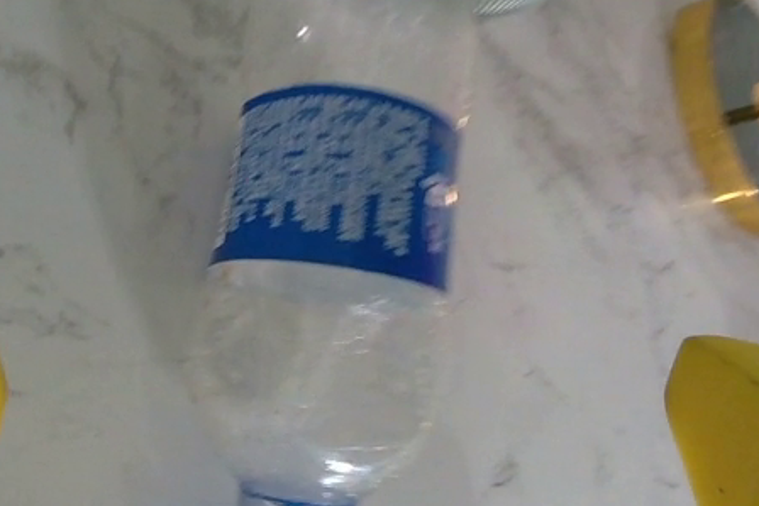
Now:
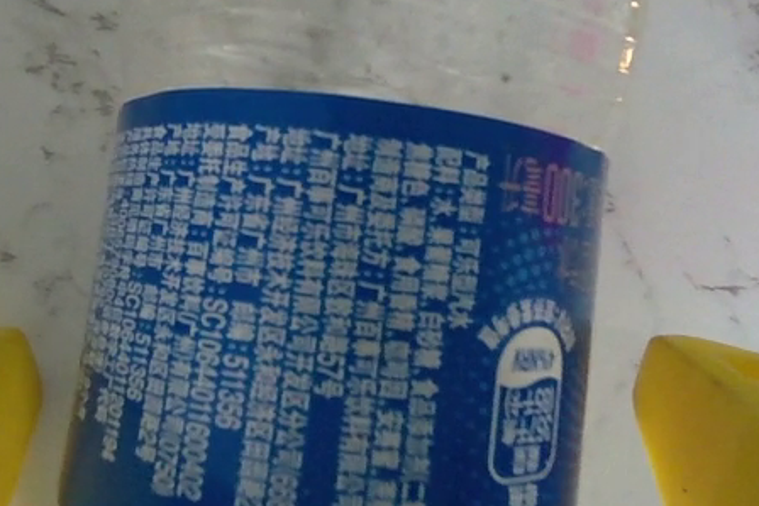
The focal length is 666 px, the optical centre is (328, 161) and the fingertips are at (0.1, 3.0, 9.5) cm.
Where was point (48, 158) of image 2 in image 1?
[168, 131]
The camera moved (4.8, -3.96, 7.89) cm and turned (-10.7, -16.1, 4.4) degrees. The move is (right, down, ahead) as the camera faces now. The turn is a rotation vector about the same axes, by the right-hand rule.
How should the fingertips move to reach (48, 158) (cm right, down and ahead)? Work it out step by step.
Match in image 1: (168, 131)
Lens distortion: small
With the camera's turn undone = (168, 131) rotated by (10.7, 16.1, -4.4) degrees = (350, 11)
Shift in x = 350 - 48 = 302 px
Pixels from centre = 350 - 328 = 22 px
Depth = (focal length · move right - pixels from centre · move ahead) / shift = (666 · 4.8 - 22 · 7.89) / 302 = (3196.8 - 173.58) / 302 = 3023.22 / 302 = 10.0 cm
Right of the camera = (x - centre x) · depth / focal length = (48 - 328) · 10.0 / 666 = -4.2 cm
Down from the camera = (y - centre y) · depth / focal length = (158 - 161) · 10.0 / 666 = 0.0 cm
Offset = (right, down, depth) - fingertips = (-4.2, 0.0, 10.0) - (0.1, 3.0, 9.5) = (-4.3, -3.0, 0.5) cm
Between the fingers? no
